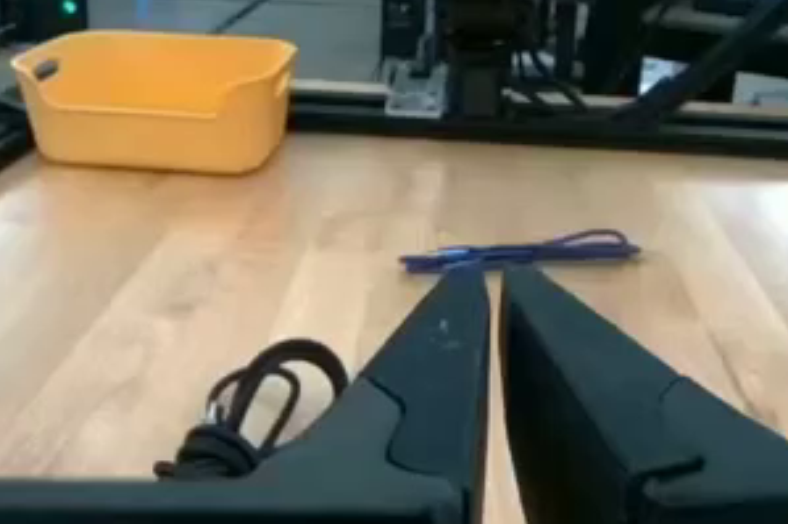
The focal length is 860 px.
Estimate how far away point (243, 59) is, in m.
0.743
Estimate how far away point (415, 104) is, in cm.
78.6
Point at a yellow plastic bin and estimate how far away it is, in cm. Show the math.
Position in the image: (138, 119)
Endpoints: (25, 95), (286, 108)
Apparent span = √((286 - 25)² + (108 - 95)²) = 261 px
Actual span ≈ 19.3 cm
Distance from the camera = focal length · actual span / apparent span = 860 · 19.3 / 261 = 63.6 cm
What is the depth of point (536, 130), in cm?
75.2
